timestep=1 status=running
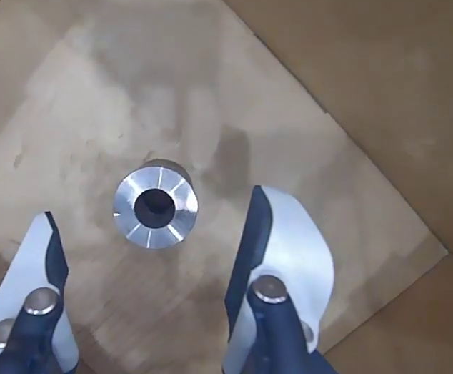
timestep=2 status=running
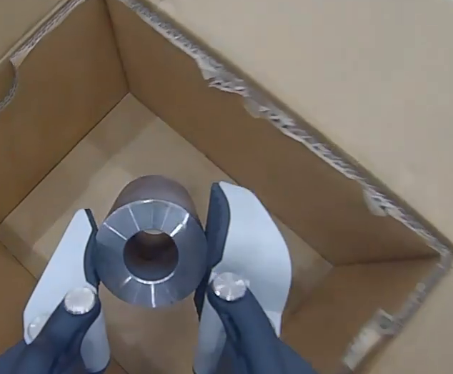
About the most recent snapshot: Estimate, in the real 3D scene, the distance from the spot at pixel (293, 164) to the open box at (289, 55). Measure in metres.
0.075 meters.
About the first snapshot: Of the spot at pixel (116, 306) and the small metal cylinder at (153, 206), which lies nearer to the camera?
The small metal cylinder at (153, 206).
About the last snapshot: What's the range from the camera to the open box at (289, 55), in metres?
0.230 meters.
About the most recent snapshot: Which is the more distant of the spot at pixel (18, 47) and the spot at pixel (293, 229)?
The spot at pixel (293, 229).
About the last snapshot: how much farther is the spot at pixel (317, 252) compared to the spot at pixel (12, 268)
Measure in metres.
0.072 meters.
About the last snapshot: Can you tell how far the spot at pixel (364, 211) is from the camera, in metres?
0.242 meters.
